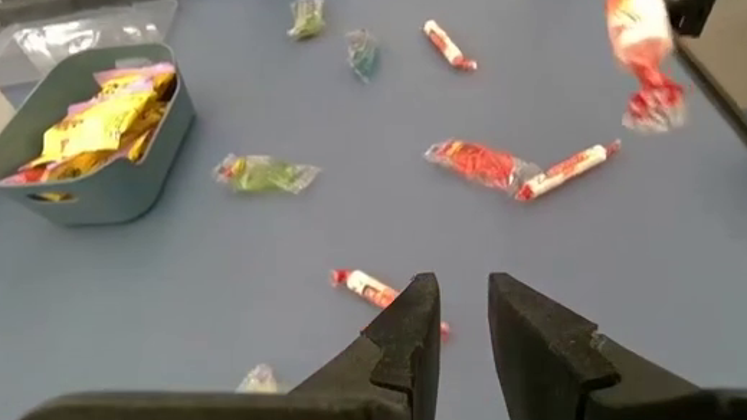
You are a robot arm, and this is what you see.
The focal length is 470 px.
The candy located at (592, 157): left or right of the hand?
With the gripper as reference, the candy located at (592, 157) sits to the right.
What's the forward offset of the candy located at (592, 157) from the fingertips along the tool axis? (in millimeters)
In the gripper's forward direction, the gap from the tips to the candy located at (592, 157) measures 222 millimeters.
